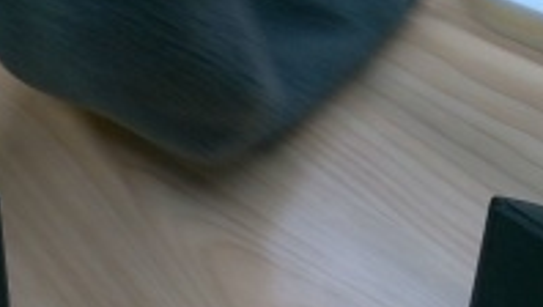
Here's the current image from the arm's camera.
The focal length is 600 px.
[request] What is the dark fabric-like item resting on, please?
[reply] A light wood-look surface
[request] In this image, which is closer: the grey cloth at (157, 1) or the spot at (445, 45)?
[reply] the grey cloth at (157, 1)
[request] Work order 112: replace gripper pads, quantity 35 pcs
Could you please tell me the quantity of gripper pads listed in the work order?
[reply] 35 pcs
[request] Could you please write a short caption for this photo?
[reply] Close-up from above a tabletop
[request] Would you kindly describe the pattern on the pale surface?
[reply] Streaky wood grain
